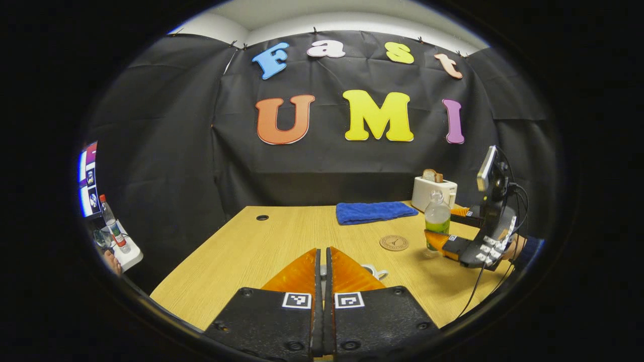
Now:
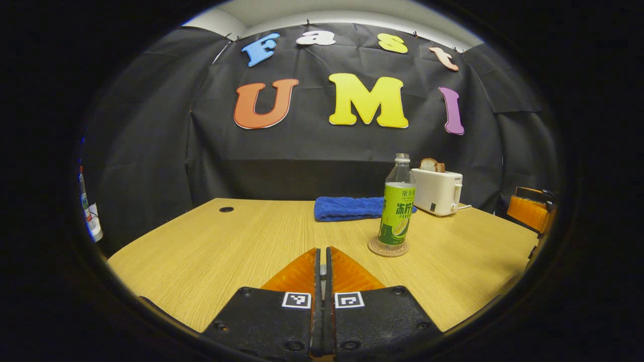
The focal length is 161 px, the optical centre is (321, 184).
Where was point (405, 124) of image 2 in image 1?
[411, 138]
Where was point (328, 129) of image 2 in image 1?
[344, 144]
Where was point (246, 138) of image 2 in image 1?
[271, 153]
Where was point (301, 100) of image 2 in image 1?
[318, 116]
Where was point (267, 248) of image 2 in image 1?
[309, 248]
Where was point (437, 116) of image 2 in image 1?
[439, 128]
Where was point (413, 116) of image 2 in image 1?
[418, 129]
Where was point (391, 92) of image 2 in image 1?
[398, 107]
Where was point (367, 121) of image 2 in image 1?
[378, 137]
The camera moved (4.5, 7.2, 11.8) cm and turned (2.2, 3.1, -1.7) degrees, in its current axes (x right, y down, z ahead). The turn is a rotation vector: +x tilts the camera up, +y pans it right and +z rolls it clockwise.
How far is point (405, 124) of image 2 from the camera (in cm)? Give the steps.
In image 1: (411, 138)
Lens distortion: too large to triangulate
Estimated depth ≈ 56.5 cm
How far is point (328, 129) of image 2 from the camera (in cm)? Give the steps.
In image 1: (344, 144)
Lens distortion: too large to triangulate
Estimated depth ≈ 58.7 cm
